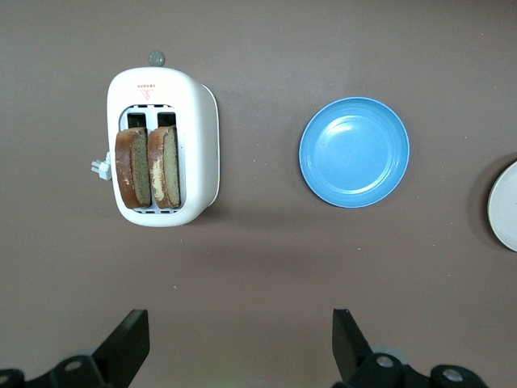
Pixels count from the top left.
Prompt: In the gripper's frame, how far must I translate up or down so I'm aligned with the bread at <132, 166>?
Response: Up: 81 millimeters.

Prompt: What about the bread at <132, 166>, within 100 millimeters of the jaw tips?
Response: Nope.

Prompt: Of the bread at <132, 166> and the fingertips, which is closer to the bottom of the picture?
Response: The fingertips.

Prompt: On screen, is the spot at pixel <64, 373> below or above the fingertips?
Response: Below.

